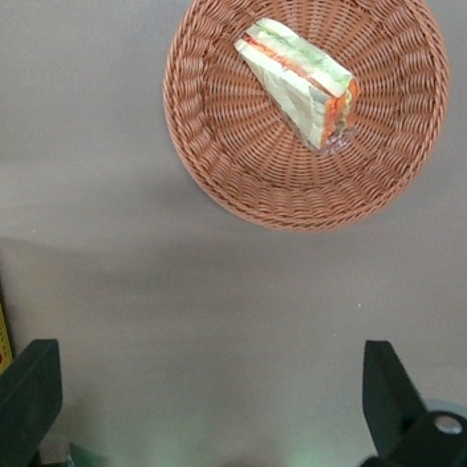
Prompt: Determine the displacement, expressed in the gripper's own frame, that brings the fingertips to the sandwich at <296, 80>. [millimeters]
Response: The gripper should go 53 millimeters to the right, 94 millimeters up and 328 millimeters forward.

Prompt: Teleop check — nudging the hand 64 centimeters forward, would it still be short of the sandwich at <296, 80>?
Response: no

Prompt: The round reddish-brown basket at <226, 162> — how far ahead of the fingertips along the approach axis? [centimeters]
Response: 42 centimeters forward.

